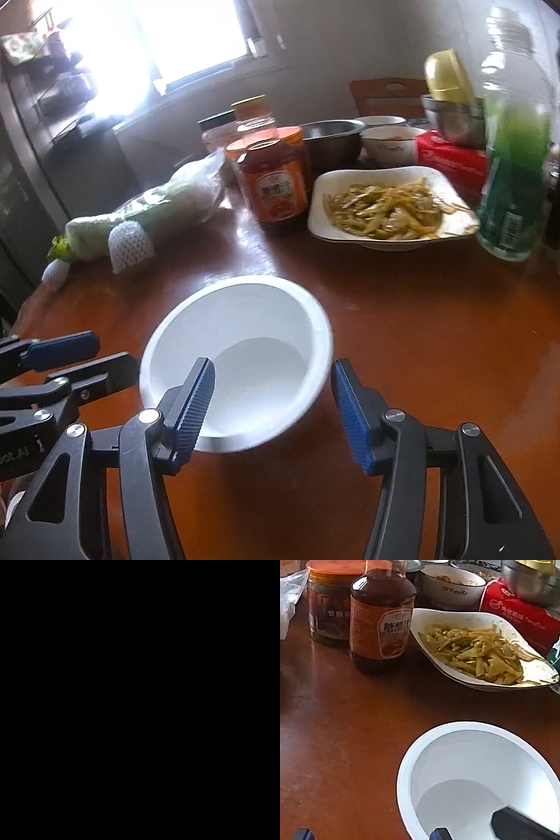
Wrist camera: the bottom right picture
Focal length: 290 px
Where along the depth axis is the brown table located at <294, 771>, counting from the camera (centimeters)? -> 19.3
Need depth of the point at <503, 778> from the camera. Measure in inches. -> 7.7
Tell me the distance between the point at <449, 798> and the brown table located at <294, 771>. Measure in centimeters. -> 11.7
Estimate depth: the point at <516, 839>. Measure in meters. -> 0.124
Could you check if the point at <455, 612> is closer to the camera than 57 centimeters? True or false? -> True
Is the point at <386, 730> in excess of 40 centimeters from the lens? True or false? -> False
